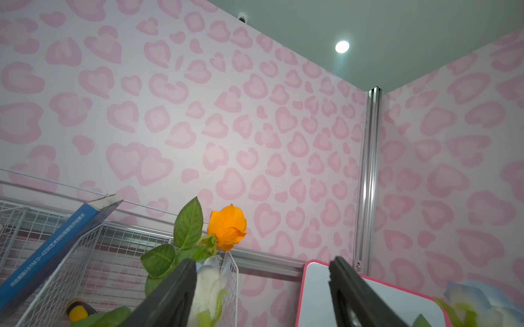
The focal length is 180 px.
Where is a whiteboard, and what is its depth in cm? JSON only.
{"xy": [408, 303], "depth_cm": 37.4}
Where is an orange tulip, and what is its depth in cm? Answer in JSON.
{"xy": [228, 224], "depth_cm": 27.7}
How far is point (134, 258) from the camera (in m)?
0.344
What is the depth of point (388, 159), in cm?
55.9
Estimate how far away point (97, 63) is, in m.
0.380
